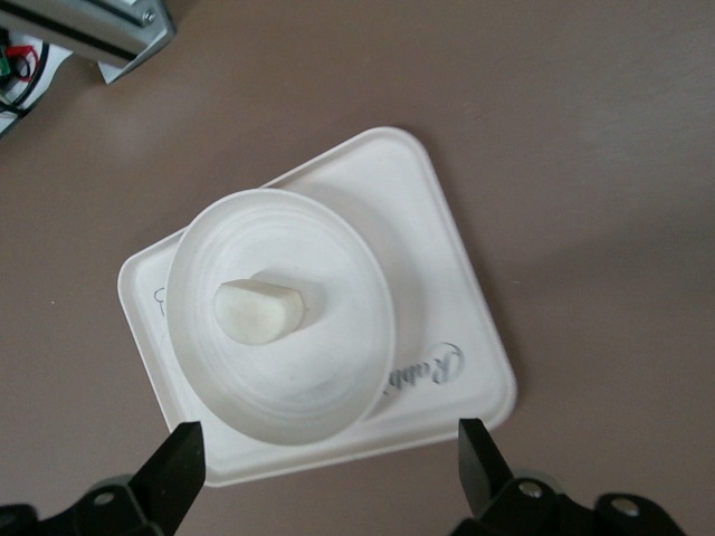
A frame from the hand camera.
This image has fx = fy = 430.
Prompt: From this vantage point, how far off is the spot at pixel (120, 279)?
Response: About 38.9 cm

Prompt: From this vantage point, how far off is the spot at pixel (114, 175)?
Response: About 38.9 cm

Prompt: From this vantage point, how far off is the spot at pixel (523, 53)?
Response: About 26.1 cm

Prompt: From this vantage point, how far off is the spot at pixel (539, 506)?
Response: About 9.7 cm

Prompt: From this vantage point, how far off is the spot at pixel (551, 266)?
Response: About 27.1 cm

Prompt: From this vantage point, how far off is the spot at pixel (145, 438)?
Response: About 41.9 cm

